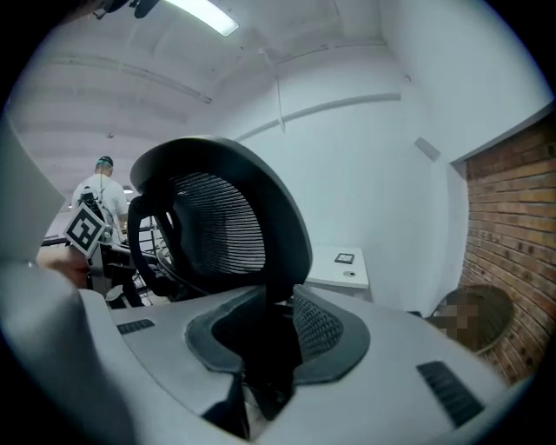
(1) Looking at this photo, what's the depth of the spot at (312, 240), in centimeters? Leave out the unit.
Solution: 127.9
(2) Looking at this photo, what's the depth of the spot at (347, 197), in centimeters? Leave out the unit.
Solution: 107.7
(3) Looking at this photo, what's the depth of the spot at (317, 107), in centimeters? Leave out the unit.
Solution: 105.4
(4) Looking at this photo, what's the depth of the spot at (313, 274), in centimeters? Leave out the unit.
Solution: 70.0
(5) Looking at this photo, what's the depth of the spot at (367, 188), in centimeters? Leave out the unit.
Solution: 98.0
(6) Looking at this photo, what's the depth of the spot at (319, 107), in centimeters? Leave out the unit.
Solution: 104.8
